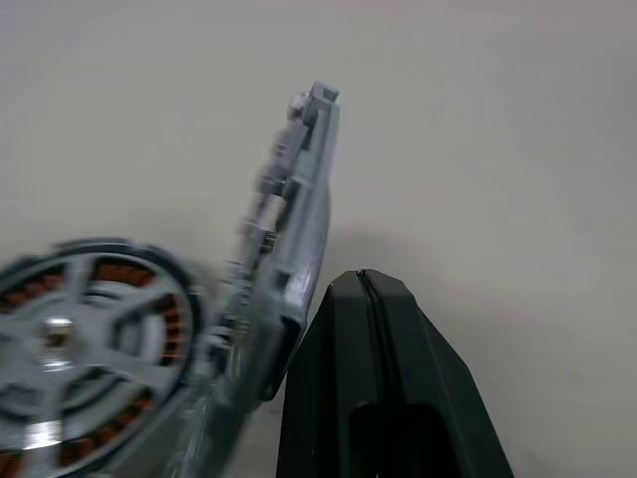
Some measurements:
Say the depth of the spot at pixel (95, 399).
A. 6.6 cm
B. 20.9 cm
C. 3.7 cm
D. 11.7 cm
D
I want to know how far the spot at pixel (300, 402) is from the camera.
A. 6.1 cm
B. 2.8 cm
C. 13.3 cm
A
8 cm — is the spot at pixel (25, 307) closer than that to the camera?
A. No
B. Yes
A
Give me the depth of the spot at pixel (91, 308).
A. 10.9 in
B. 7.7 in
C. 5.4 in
C
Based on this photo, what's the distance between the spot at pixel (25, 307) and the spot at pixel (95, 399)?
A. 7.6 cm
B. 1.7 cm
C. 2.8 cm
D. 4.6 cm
D
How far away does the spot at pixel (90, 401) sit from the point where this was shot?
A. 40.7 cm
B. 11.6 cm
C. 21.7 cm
B
